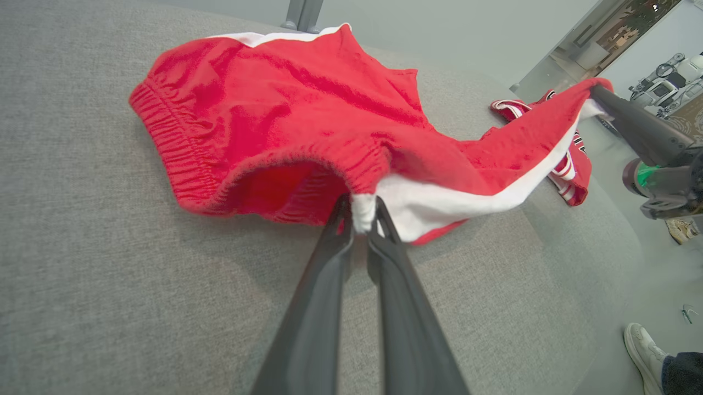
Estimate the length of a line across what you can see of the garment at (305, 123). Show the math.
Actual size: about 30.2 cm
Edges: (130, 100), (563, 158)
Size in the image = sqrt((563 - 130)^2 + (158 - 100)^2) = 437 px
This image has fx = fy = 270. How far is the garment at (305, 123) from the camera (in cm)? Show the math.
Distance from the camera = focal length * actual size / size in the image = 270 * 30.2 / 437 = 18.7 cm
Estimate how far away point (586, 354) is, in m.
0.232
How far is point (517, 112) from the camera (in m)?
0.388
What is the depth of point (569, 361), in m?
0.217
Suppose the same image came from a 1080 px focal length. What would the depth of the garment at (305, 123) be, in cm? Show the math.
Distance from the camera = focal length * actual size / size in the image = 1080 * 30.2 / 437 = 74.6 cm
